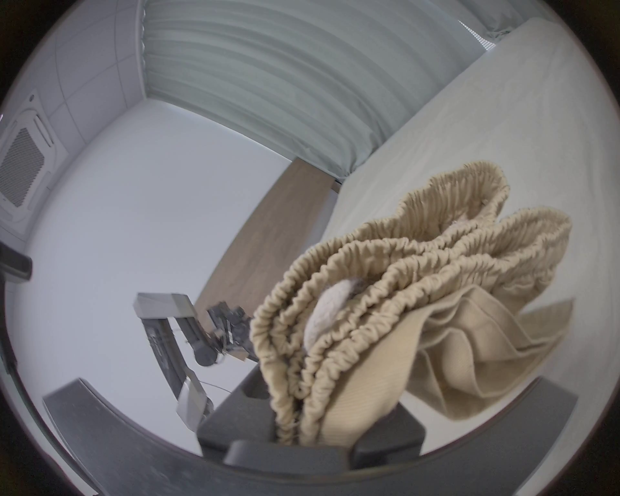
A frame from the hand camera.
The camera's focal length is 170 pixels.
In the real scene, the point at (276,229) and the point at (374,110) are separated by 1014 mm, point to point.
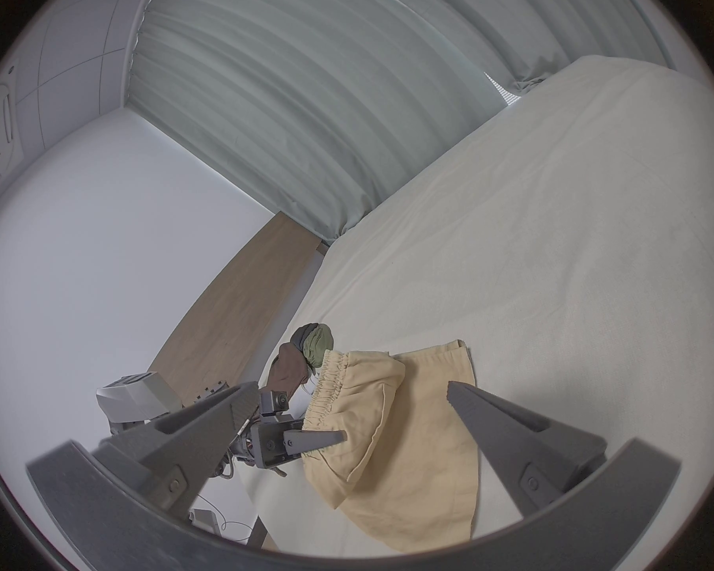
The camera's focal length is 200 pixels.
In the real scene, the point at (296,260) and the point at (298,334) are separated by 759 mm, point to point.
